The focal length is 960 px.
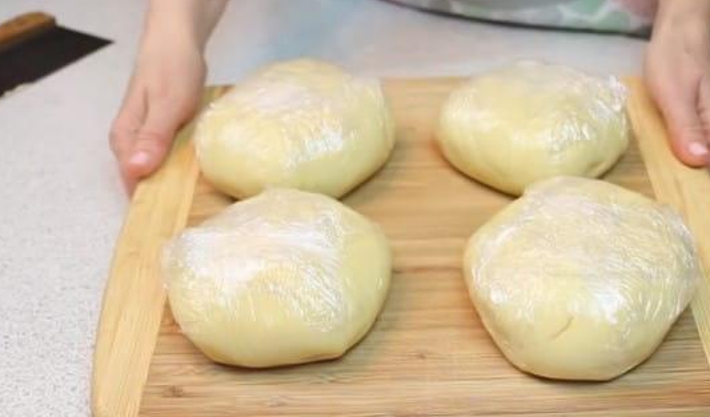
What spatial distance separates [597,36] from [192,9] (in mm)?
511

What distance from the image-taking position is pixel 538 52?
1172 mm

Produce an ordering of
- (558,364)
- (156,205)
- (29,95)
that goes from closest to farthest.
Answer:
1. (558,364)
2. (156,205)
3. (29,95)

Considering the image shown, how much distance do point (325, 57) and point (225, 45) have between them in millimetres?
134

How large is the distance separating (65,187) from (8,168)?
0.08 metres

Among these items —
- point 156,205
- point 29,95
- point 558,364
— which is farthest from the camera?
point 29,95

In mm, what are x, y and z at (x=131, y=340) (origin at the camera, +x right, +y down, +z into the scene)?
(-170, 100, 735)

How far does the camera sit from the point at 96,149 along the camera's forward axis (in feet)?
3.47

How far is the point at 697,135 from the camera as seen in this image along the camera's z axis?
0.88 metres

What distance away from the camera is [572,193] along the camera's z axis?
2.50ft

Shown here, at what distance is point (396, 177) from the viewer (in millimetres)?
902

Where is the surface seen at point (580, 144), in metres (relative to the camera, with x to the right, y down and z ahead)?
(0.20, -0.06, 0.83)

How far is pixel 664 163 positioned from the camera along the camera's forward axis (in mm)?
880

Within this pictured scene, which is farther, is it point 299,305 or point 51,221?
point 51,221

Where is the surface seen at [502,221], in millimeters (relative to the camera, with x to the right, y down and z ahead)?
(117, 11, 756)

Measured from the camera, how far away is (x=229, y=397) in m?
0.69

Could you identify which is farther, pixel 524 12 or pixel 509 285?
pixel 524 12

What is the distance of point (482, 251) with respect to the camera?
736mm

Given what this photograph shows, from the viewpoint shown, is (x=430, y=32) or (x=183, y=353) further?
(x=430, y=32)

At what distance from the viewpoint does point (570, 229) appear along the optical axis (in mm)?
715

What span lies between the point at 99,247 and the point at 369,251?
0.30 m

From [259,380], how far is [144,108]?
388 mm

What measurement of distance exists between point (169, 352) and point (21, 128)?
49cm
